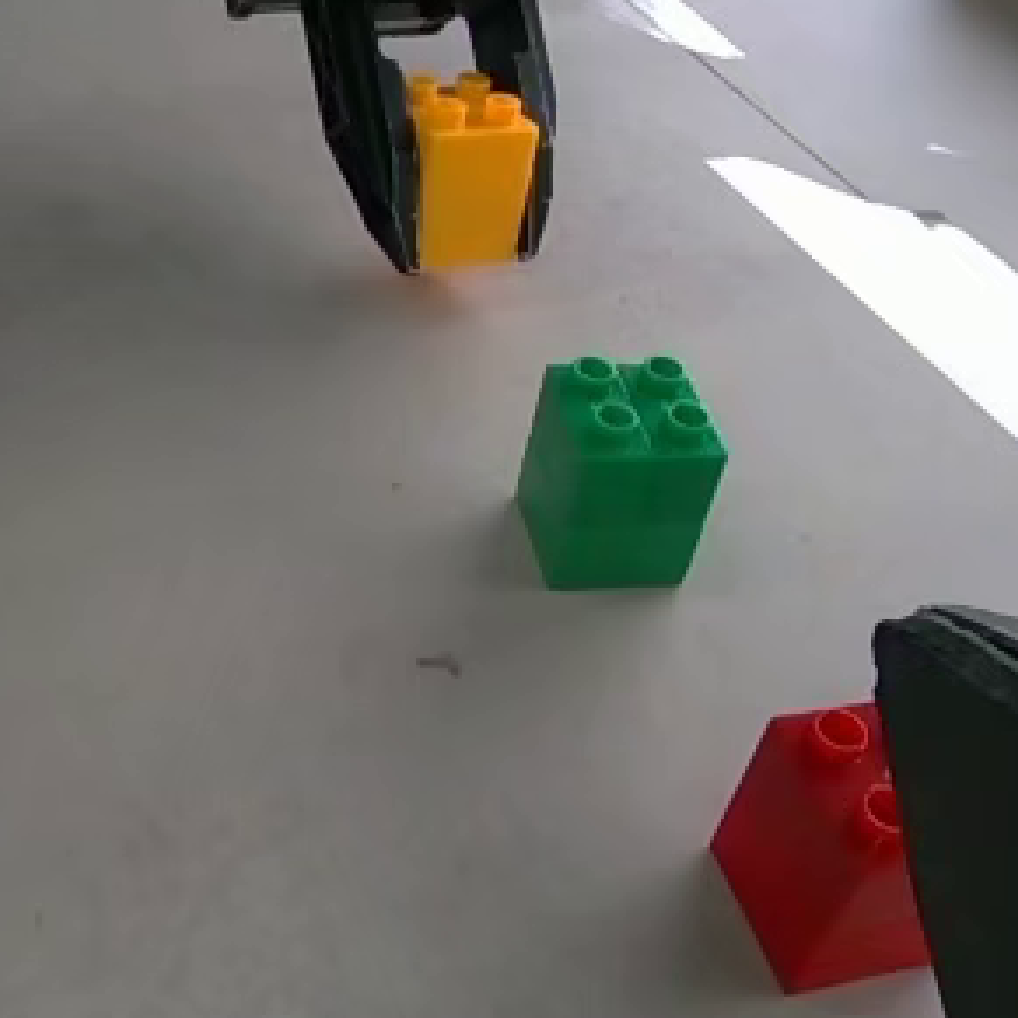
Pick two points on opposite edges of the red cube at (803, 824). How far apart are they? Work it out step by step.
Real size ≈ 4.4 cm
Opposite edges: (780, 715), (836, 982)
Size in pixels = √((836 − 780)² + (982 − 715)²) = 273 px
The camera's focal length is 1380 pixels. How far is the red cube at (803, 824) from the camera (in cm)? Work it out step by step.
Depth = focal length × real size ÷ size in pixels = 1380 × 4.4 ÷ 273 = 22.2 cm
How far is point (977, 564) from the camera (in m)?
0.307
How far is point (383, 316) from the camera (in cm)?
36.0
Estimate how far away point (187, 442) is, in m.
0.316
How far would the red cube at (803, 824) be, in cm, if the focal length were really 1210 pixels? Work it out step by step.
Depth = focal length × real size ÷ size in pixels = 1210 × 4.4 ÷ 273 = 19.5 cm
